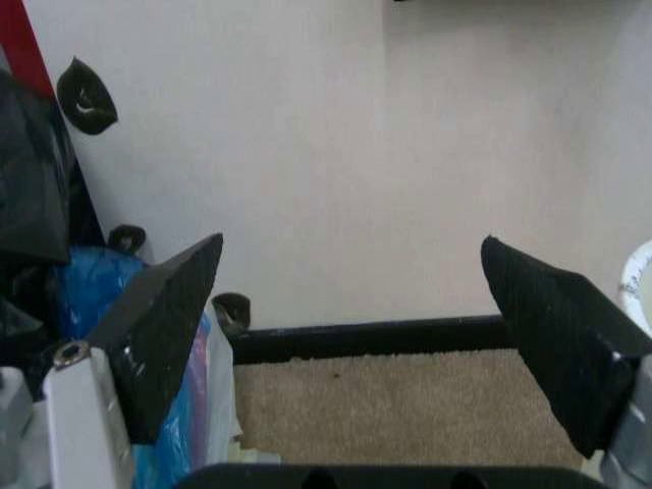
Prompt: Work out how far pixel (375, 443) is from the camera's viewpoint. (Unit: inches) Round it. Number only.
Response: 18

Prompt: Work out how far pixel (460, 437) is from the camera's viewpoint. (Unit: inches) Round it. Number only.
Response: 18

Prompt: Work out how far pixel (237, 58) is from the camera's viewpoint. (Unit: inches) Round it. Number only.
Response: 15

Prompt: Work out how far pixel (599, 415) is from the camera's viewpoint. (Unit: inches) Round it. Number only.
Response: 3

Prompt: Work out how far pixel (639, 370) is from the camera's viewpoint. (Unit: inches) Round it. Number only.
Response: 3

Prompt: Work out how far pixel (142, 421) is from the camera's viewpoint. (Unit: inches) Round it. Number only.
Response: 3

